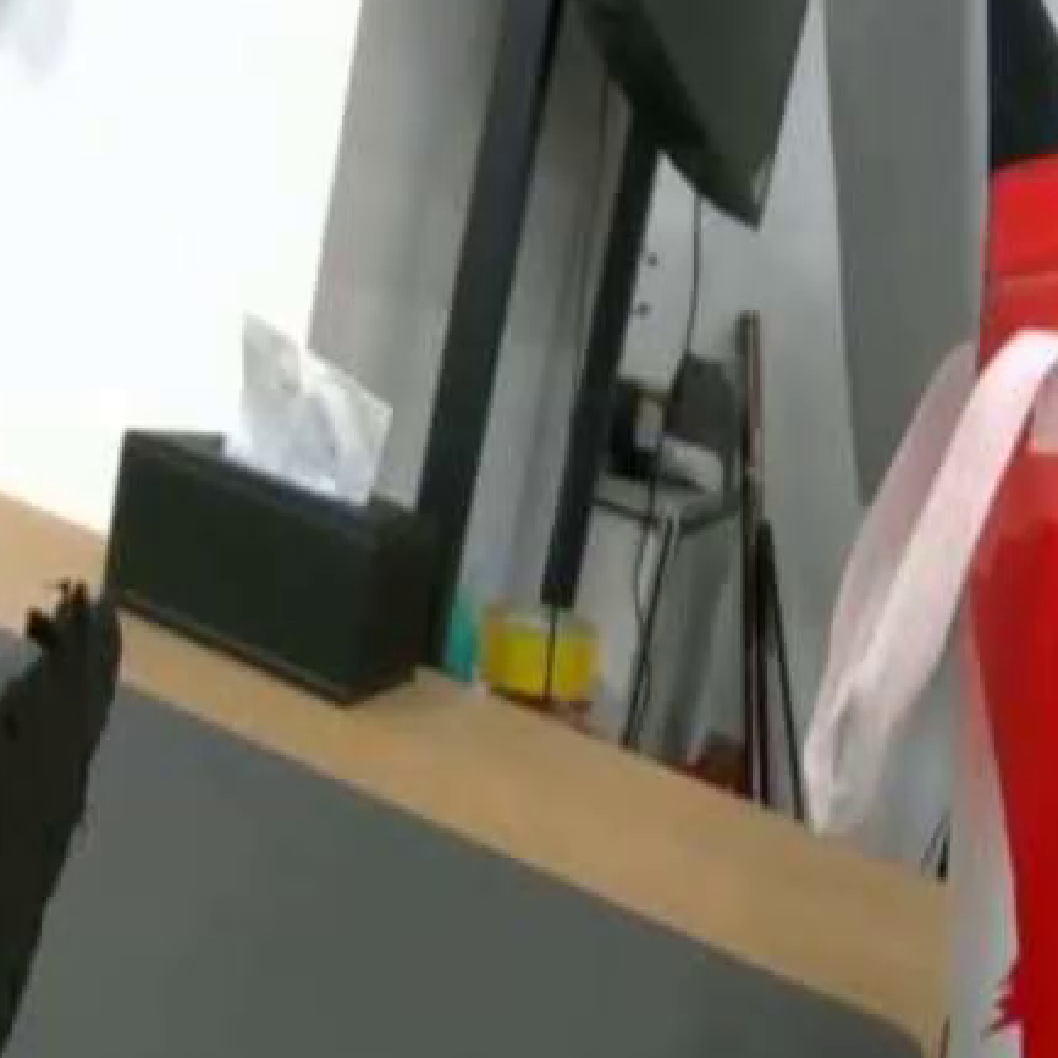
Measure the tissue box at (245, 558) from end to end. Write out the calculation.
True span ≈ 24.9 cm
Endpoints: (116, 510), (427, 626)
Span in pixels = √((427 - 116)² + (626 - 510)²) = 332 px
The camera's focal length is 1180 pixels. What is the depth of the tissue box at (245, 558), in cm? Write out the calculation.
Depth = focal length · true span / span in pixels = 1180 · 24.9 / 332 = 88.5 cm
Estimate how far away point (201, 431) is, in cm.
98.7
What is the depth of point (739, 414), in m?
2.837
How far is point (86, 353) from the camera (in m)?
1.011
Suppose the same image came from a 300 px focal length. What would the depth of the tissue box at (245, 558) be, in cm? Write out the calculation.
Depth = focal length · true span / span in pixels = 300 · 24.9 / 332 = 22.5 cm
